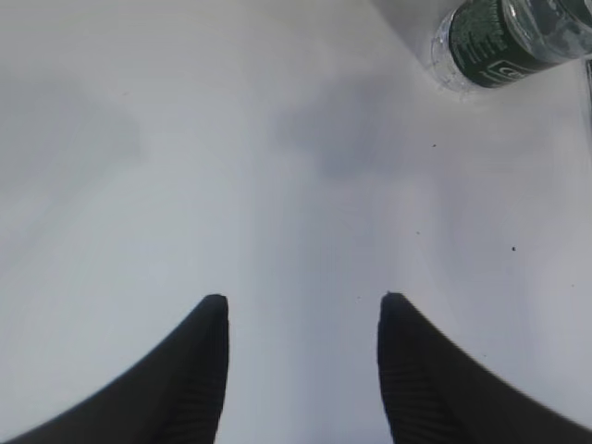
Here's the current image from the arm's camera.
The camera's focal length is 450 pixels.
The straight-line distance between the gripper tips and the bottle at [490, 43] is 8.1 in.
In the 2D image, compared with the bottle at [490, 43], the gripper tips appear lower.
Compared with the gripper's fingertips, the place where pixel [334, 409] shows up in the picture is lower.
